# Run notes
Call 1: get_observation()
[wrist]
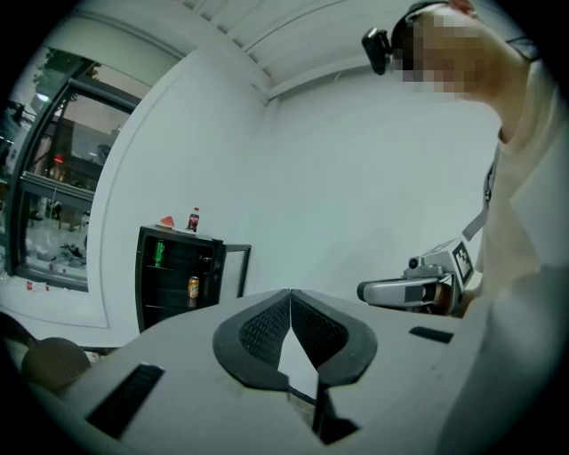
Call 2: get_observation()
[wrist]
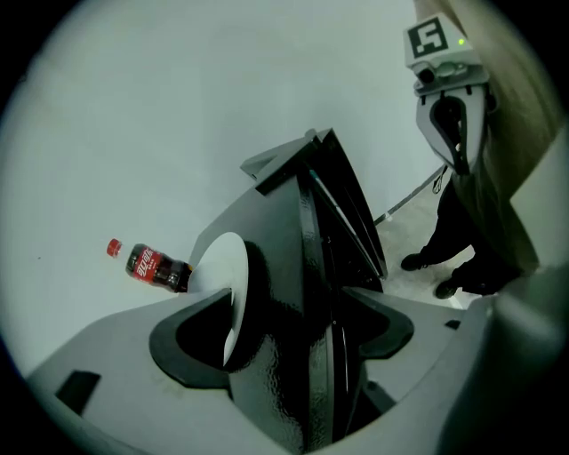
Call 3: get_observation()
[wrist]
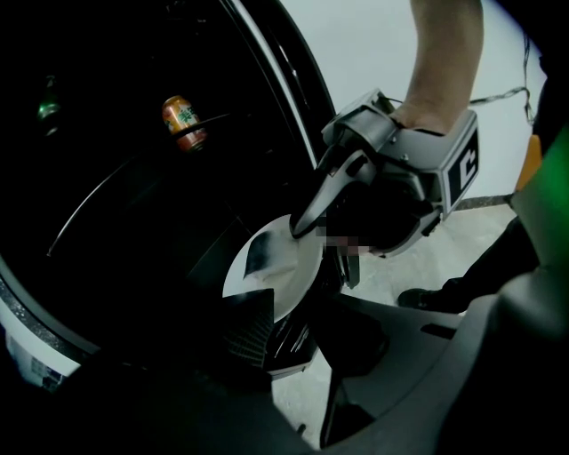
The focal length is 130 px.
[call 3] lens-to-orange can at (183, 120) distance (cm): 16.5
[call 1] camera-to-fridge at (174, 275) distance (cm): 64.1
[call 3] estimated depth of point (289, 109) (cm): 15.7
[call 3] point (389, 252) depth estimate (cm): 10.0
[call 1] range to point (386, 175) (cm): 63.9
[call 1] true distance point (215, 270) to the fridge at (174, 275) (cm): 35.6
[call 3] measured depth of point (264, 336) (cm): 7.9
